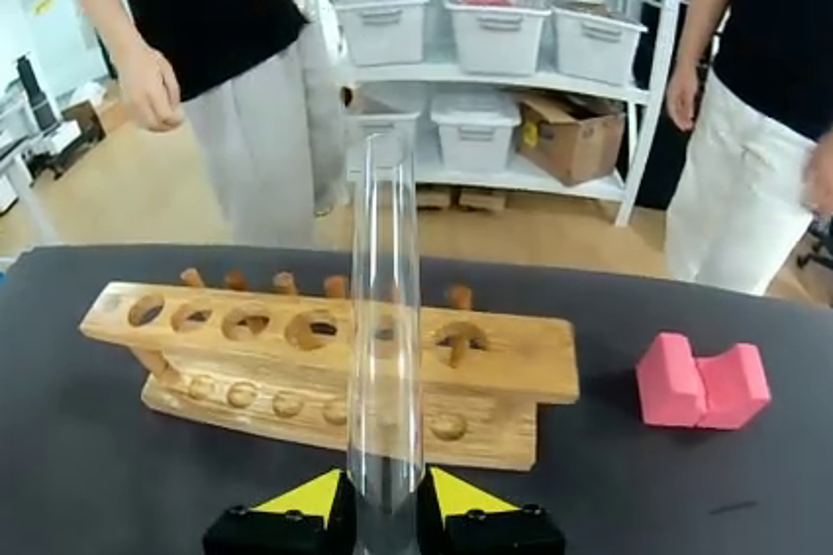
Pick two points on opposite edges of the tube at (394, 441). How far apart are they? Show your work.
Physical span ≈ 1.9 cm
Endpoints: (349, 441), (422, 441)
Span in the image = 422 − 349 = 73 px
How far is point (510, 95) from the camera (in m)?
1.339
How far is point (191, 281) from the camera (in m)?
0.210
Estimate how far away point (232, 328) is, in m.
0.170
